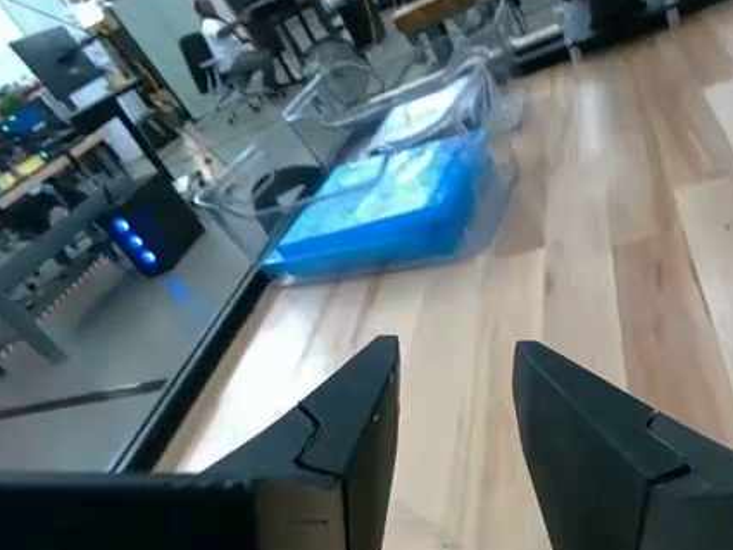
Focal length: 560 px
**Estimate the camera's range to the blue cases seen at (376, 214). (Unit: centimeters) Digits only.**
48.1

**Estimate the camera's range to pixel (26, 431). (Unit: centimeters) Digits only.**
300.5

**Estimate the camera's range to pixel (43, 404). (Unit: centimeters) Digits only.**
318.4

**Estimate the camera's range to pixel (516, 504). (Unit: centimeters) Digits only.**
25.3

**Estimate the camera's range to pixel (392, 530). (Unit: centimeters) Digits only.**
27.8

**Estimate the camera's range to pixel (121, 356). (Unit: centimeters) Digits only.**
319.4

**Where along the depth axis is pixel (528, 78), counting from the camera in centimeters? Digits only.**
66.7

**Give me the range from the camera to pixel (607, 361). (Unit: centimeters) Digits only.**
28.7

